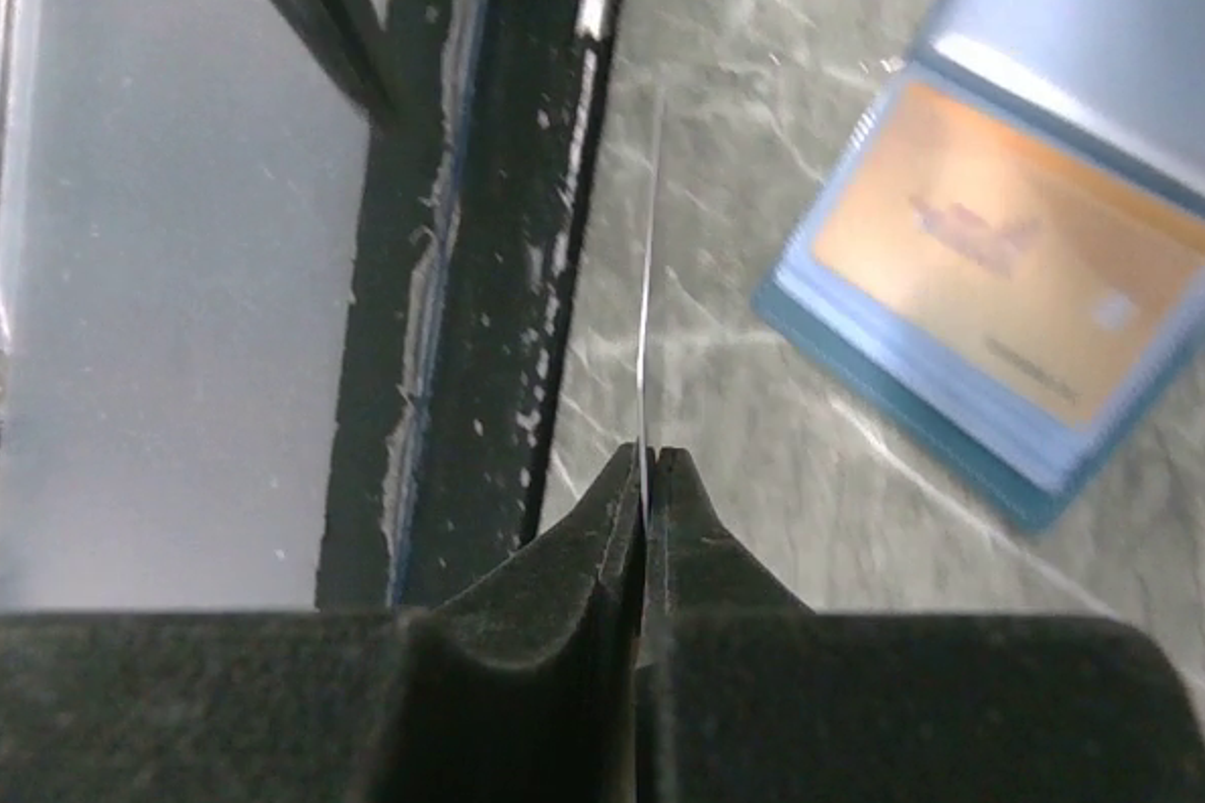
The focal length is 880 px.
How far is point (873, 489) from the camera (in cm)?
24.9
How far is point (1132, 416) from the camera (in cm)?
20.4
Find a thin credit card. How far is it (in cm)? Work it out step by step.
Location: (1007, 242)
Edges: (863, 158), (1155, 334)
Size in pixels = sqrt((1155 - 863)**2 + (334 - 158)**2) = 341 px
Physical size ~ 8.5 cm
Depth = focal length * physical size / size in pixels = 880 * 8.5 / 341 = 21.9 cm
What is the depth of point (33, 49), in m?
0.581
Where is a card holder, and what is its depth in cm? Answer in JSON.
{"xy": [1185, 29], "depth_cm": 19.8}
